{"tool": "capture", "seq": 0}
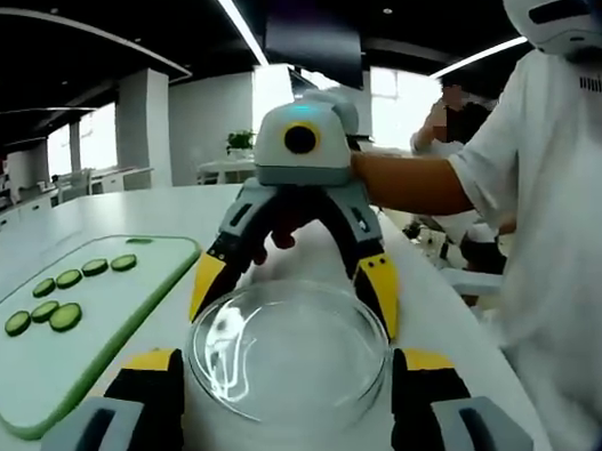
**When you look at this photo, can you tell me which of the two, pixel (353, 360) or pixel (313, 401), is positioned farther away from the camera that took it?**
pixel (353, 360)

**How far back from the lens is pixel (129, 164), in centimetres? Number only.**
341.0

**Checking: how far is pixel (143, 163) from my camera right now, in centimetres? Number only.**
339.3

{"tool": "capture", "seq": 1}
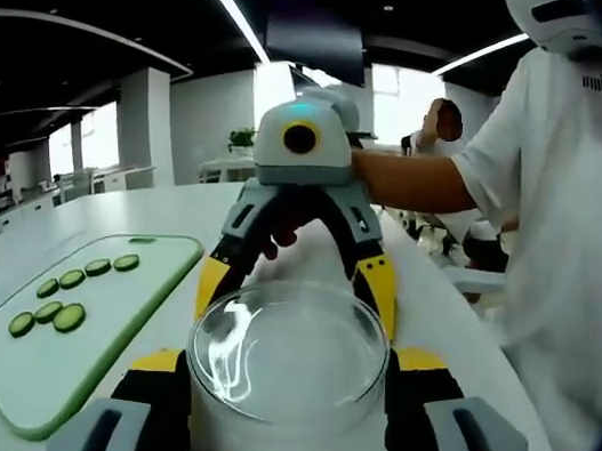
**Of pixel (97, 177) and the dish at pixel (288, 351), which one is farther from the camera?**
pixel (97, 177)

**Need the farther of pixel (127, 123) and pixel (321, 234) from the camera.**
pixel (127, 123)

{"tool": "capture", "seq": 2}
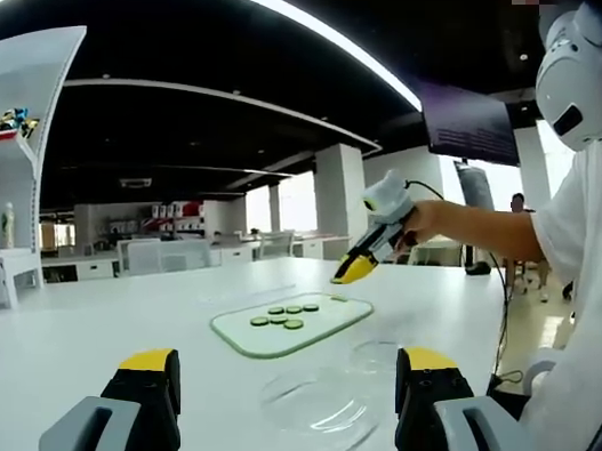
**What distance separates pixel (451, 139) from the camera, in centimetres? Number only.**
79.0

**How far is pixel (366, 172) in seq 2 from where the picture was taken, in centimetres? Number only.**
561.9

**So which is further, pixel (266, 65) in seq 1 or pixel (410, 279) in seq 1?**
pixel (266, 65) in seq 1

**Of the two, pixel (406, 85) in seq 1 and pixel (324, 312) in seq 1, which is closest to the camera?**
pixel (324, 312) in seq 1

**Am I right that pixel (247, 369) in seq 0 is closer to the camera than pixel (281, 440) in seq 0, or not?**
no

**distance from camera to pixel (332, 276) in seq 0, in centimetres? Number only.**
20.8

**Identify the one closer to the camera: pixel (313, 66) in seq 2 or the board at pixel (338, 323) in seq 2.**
board at pixel (338, 323) in seq 2

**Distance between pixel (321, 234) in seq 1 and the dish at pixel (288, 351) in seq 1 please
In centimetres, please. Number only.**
19.7

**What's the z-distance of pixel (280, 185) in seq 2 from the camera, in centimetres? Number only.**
588.6

